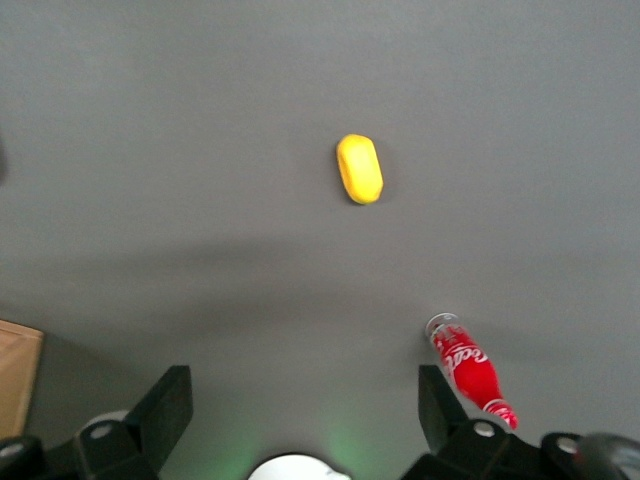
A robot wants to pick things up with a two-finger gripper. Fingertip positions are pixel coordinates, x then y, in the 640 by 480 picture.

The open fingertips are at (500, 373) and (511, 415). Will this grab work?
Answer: Yes

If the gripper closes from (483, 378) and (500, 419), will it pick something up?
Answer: Yes

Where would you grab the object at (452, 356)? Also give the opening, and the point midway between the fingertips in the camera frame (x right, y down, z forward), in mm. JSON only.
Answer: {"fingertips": [[473, 405], [510, 392]], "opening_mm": 39, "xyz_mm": [170, 162, 389]}

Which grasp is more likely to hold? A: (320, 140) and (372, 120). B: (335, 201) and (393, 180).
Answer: B

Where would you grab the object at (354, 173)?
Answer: [[332, 177], [383, 160]]

